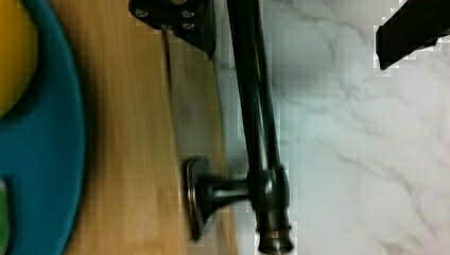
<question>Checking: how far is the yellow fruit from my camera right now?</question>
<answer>166 mm</answer>
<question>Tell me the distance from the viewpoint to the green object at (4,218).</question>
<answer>189 mm</answer>
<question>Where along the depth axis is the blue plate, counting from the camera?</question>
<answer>198 mm</answer>
